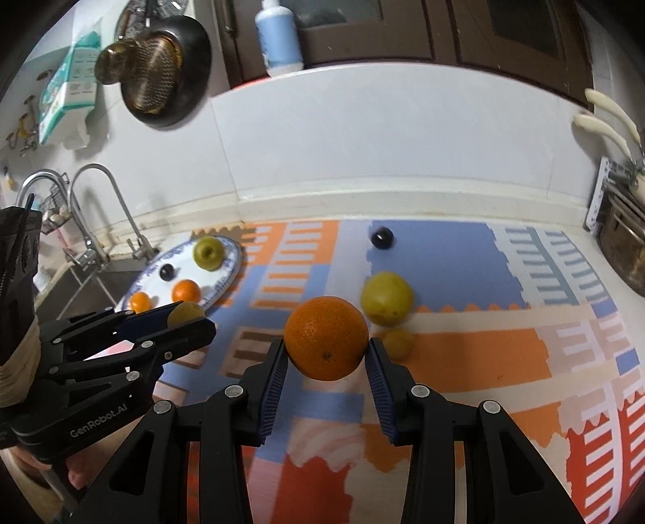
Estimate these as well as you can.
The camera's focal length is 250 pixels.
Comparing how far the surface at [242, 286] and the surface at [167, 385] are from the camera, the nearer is the surface at [167, 385].
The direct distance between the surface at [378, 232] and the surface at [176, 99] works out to 394mm.
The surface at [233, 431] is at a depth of 59mm.
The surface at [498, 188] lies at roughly 326mm from the camera.
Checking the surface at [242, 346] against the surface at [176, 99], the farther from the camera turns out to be the surface at [176, 99].
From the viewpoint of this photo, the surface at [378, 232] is 316mm away.
